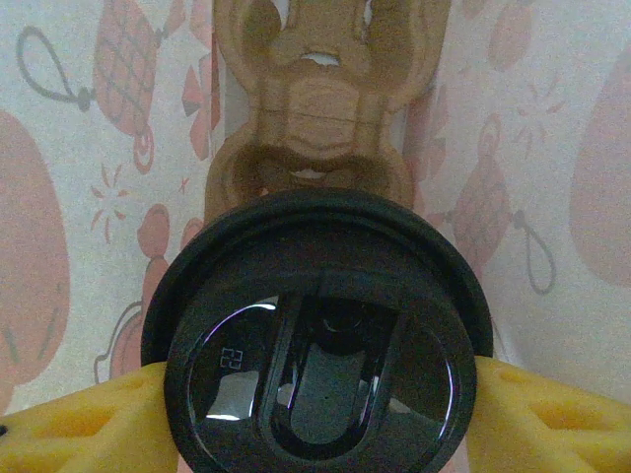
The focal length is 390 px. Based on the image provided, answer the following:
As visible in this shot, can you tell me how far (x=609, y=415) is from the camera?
0.07m

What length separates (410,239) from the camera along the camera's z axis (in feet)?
0.29

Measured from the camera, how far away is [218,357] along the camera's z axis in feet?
0.26

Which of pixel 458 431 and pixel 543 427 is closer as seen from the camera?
pixel 543 427

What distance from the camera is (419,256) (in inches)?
3.52

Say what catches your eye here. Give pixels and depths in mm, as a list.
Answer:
- black-lidded cup (315, 335): 78 mm

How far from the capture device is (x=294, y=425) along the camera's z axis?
84 mm

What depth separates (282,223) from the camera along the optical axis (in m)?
0.09

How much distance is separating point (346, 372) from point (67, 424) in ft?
0.18

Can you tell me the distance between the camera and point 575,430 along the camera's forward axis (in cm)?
6.2

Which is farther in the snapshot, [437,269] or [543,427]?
[437,269]

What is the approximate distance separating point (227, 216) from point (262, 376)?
36 mm

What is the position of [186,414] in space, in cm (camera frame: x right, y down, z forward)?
(-2.7, 3.7, 8.0)

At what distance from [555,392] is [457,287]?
0.03m

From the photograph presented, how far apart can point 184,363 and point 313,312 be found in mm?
28

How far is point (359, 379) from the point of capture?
0.267 feet

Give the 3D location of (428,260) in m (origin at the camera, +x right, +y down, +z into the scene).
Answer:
(0.026, 0.006, 0.090)
